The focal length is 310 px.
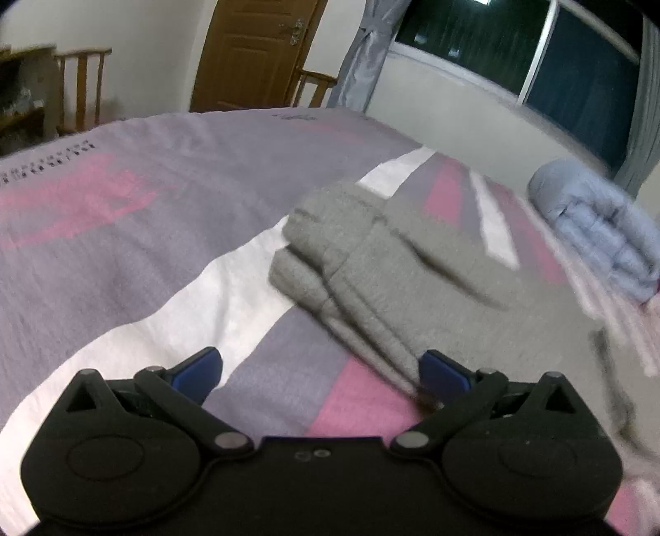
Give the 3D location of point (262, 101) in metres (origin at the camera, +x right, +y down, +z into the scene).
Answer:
(-0.382, -1.128, 1.655)

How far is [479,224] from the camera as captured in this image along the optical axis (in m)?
0.440

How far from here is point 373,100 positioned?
1.502 meters

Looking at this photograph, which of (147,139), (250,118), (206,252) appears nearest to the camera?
(206,252)

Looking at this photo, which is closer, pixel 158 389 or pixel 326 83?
pixel 158 389

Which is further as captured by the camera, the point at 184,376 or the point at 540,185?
the point at 540,185

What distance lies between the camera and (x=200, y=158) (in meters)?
0.304

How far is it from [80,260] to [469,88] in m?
1.823

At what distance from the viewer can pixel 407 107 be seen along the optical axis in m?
1.460

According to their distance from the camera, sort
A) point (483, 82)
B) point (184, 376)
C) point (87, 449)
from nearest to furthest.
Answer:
point (87, 449), point (184, 376), point (483, 82)

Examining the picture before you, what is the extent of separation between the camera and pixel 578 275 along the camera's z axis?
0.469m

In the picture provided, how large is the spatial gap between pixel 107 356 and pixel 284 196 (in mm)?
220

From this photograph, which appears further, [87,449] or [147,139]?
[147,139]

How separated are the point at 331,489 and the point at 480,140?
1.811 meters

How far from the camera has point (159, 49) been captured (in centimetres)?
135.3

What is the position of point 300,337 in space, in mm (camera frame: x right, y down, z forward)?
(-13, 30, 163)

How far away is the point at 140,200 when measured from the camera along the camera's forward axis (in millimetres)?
209

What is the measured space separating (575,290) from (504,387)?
0.474m

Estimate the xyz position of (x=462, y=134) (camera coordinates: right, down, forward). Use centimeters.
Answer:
(76.1, -81.2, 143.2)

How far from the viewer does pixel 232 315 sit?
159 mm

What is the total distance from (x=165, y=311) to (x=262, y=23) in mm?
2068

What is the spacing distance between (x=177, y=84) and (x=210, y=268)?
7.490ft

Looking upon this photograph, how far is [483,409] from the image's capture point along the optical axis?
72 millimetres
